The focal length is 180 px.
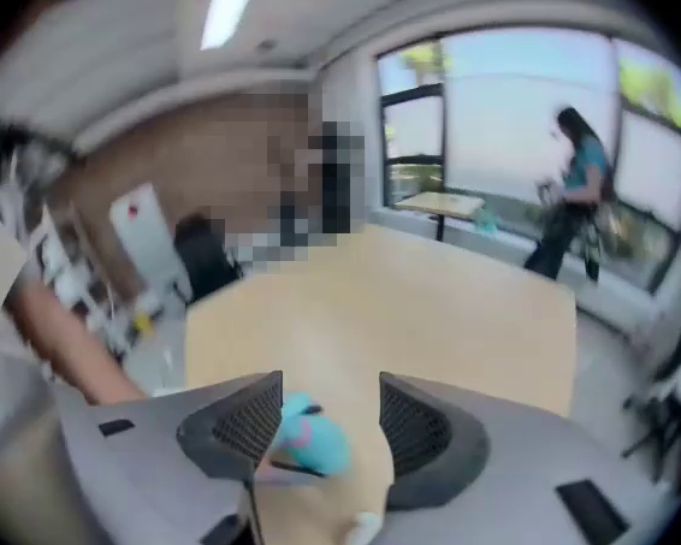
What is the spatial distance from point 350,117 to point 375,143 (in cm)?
51.2

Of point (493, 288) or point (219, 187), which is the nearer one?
point (493, 288)

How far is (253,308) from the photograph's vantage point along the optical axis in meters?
0.537

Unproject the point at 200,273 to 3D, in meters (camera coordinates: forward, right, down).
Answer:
(1.473, -1.345, -0.005)

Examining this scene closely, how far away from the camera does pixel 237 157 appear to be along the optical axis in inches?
82.95

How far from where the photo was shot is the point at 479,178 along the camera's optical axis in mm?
1662

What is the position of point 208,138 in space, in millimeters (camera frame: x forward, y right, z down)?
(1815, -1741, -1850)

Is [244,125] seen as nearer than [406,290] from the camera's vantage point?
No

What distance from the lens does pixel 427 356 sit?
1.093ft

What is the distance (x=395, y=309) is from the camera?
0.451 metres

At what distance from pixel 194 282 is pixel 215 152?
1856 mm

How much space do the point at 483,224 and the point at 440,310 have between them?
1.815 m

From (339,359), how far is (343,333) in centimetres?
6.6

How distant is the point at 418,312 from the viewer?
432 mm

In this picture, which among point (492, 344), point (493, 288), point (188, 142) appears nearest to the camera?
point (492, 344)

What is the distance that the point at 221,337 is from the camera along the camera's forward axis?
456mm

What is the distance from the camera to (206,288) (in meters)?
1.495

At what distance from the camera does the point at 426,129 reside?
179.5 cm

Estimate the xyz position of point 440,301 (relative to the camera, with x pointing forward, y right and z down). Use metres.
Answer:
(0.447, 0.267, 0.074)

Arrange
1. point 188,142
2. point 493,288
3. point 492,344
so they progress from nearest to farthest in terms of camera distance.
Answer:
point 492,344 < point 493,288 < point 188,142

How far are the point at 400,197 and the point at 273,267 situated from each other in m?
2.476

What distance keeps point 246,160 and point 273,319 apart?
8.772 feet
